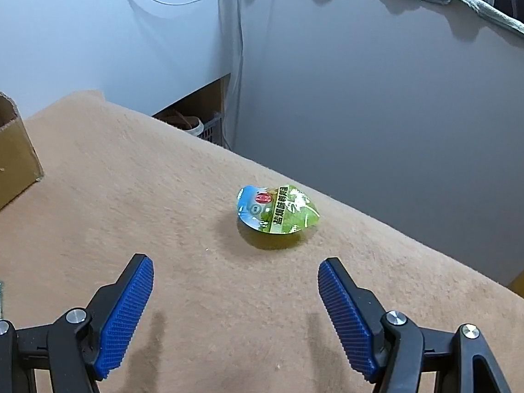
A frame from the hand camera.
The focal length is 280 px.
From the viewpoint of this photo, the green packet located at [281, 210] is 17 centimeters away.
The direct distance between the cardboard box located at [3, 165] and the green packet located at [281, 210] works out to 23 centimeters.
